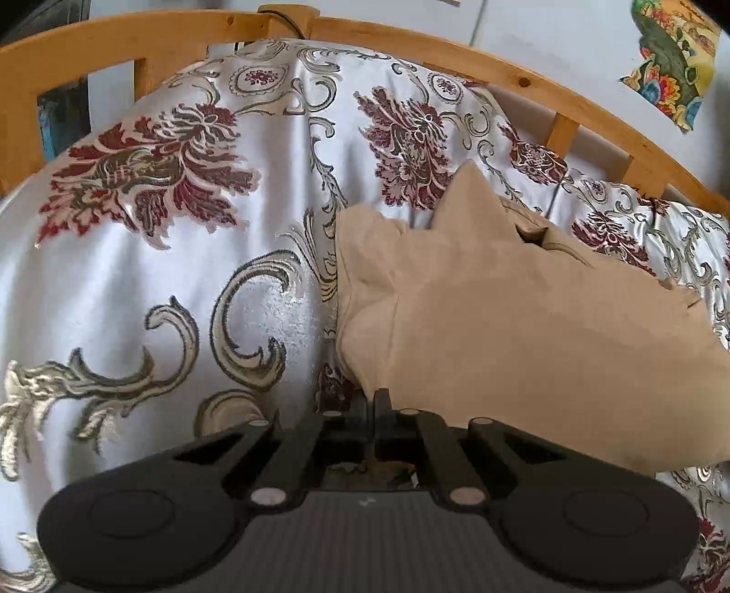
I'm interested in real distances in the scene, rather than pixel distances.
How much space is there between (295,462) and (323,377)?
0.282 feet

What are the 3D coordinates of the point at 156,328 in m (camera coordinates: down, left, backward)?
(0.006, 0.081, -0.111)

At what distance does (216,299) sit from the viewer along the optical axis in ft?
0.441

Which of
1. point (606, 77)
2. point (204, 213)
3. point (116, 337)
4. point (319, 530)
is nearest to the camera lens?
point (319, 530)

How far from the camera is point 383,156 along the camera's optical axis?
11.35 inches

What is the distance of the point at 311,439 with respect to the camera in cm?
8.1

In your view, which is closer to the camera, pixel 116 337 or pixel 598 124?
pixel 116 337

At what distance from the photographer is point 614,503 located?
46 mm

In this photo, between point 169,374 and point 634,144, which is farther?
point 634,144

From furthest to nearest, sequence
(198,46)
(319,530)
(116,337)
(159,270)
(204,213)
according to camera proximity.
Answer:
1. (198,46)
2. (204,213)
3. (159,270)
4. (116,337)
5. (319,530)

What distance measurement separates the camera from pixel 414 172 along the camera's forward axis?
313mm

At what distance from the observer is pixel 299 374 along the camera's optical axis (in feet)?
0.481

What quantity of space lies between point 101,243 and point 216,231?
57 mm

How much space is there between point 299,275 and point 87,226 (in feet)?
0.347

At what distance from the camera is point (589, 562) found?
33mm

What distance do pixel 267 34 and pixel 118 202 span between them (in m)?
0.503

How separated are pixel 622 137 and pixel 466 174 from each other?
1.559ft

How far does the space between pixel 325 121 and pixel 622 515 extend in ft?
1.006

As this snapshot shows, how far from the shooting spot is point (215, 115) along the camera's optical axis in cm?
20.9

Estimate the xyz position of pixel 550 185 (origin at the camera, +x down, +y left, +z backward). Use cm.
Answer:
(-19.9, -28.6, -44.5)

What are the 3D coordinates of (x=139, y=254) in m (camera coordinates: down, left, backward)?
(-0.024, 0.095, -0.116)

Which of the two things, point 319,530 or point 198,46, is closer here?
point 319,530

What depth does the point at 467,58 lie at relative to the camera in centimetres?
43.0
